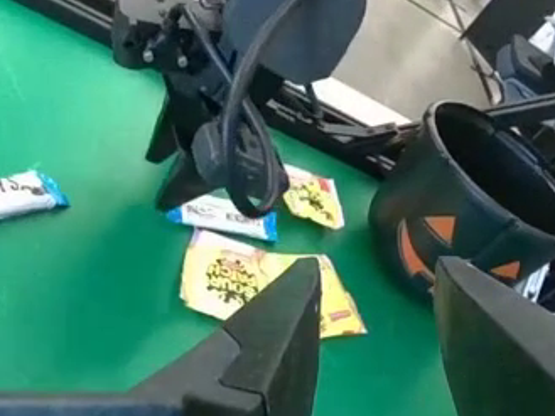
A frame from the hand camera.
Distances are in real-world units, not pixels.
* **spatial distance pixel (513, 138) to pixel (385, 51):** 114 inches
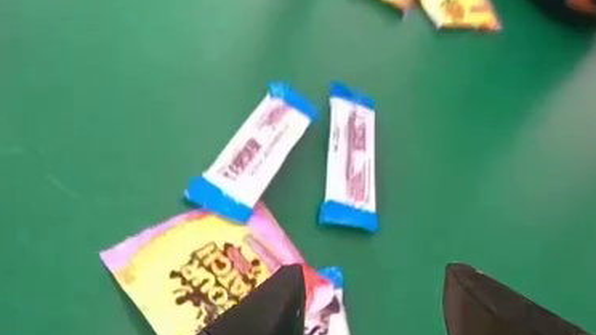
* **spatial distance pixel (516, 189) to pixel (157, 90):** 9 inches
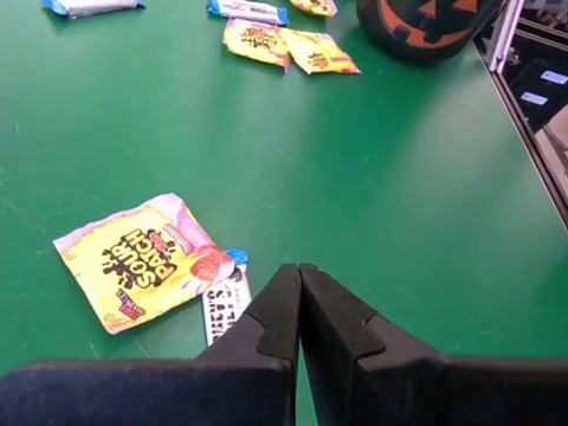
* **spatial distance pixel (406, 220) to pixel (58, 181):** 10 inches
